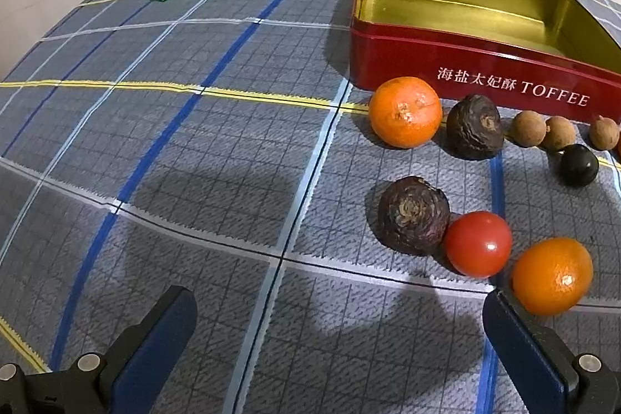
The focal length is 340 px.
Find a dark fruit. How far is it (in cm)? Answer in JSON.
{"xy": [413, 210], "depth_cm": 14.8}
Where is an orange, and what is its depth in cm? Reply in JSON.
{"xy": [551, 275], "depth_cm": 11.9}
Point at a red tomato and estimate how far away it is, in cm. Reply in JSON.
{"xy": [477, 240], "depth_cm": 13.5}
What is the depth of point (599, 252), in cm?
15.2
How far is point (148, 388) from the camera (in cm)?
6.6
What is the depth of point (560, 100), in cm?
20.2
